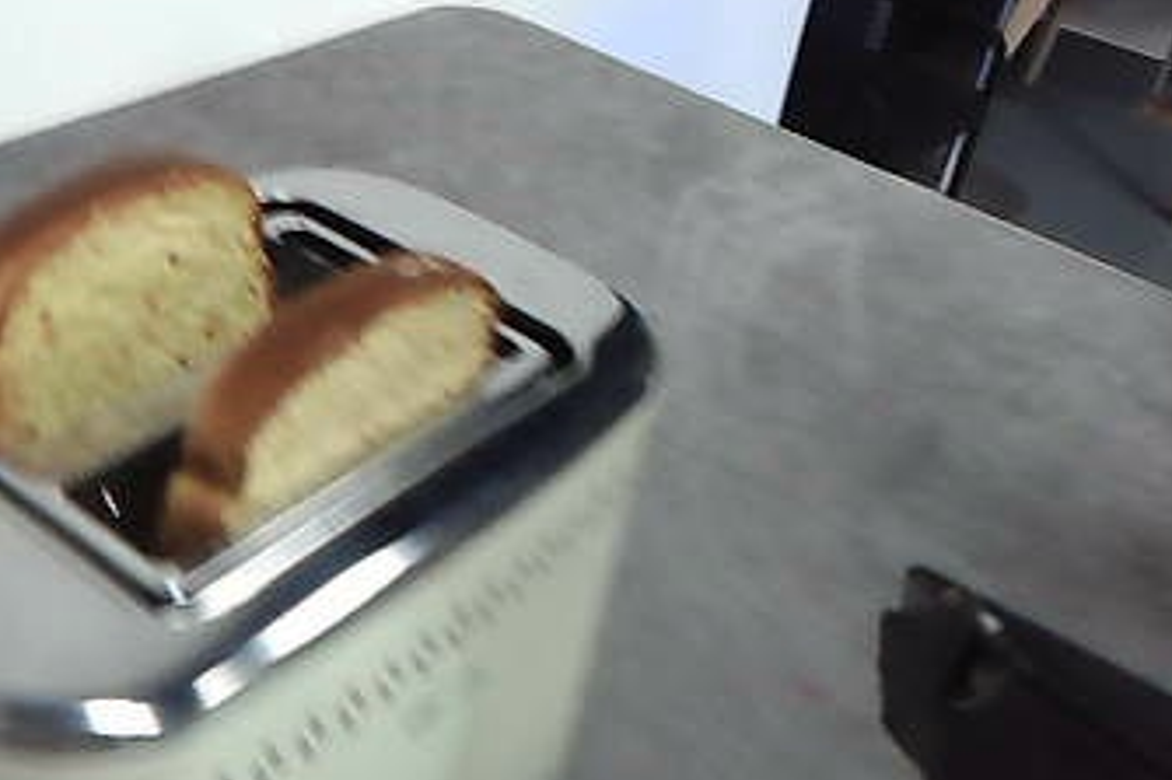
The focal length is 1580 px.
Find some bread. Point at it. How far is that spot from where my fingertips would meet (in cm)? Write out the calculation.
Where the fingertips would meet: at (357, 626), depth ≈ 13.3 cm
Bread: at (96, 306), depth ≈ 41.0 cm
Ahead = object depth − fingertip depth = 41.0 − 13.3 = 27.7 cm
Right of the fingertips ≈ -6.8 cm
Down from the fingertips ≈ -2.7 cm
Distance = √(ahead² + right² + down²) = √(27.7² + (-6.8)² + (-2.7)²) = 28.6 cm
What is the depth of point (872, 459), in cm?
73.7
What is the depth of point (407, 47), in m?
1.112
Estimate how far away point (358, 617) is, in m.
0.358
